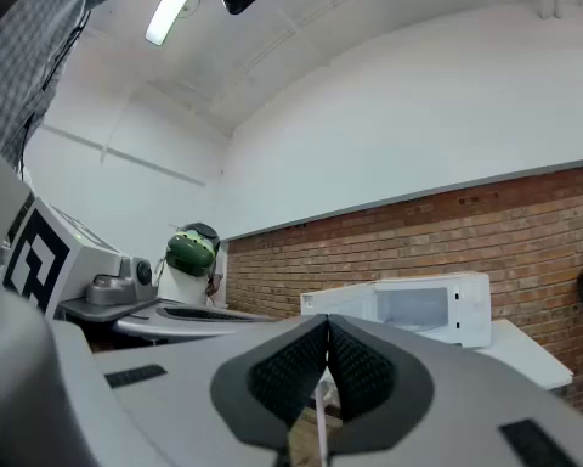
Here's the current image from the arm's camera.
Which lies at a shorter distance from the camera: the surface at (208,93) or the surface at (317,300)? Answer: the surface at (317,300)
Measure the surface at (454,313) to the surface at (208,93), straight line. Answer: approx. 319.3 centimetres
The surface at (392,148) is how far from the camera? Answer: approx. 89.5 centimetres
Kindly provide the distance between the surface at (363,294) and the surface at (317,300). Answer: approx. 27.5 centimetres
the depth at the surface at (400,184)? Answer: approx. 84.9 centimetres
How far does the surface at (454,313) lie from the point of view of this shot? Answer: approx. 45.9 centimetres
